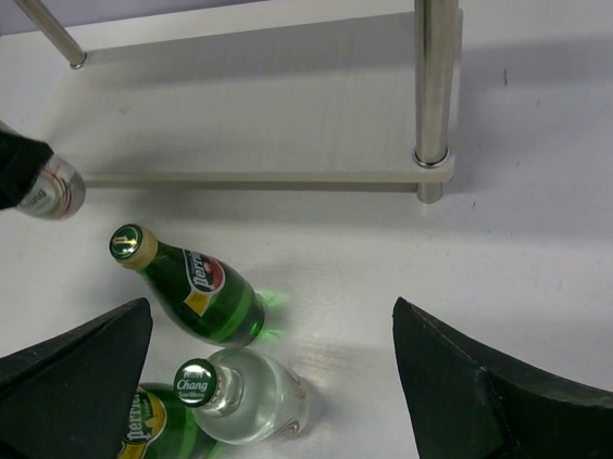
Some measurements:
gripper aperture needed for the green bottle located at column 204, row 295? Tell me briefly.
The estimated width of the green bottle located at column 204, row 295 is 0.052 metres.
